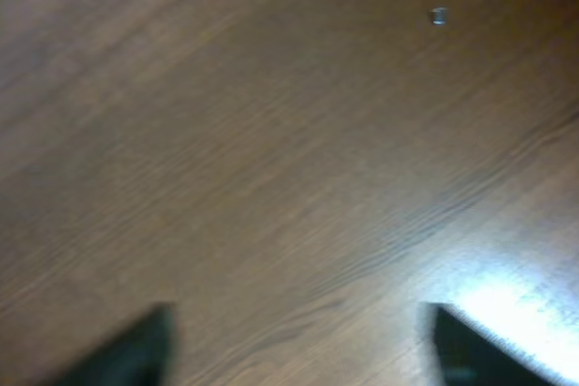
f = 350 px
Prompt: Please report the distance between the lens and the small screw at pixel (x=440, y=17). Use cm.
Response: 33.3 centimeters

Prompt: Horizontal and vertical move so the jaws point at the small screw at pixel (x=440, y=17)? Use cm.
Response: 13.1 centimeters to the right / 8.6 centimeters up

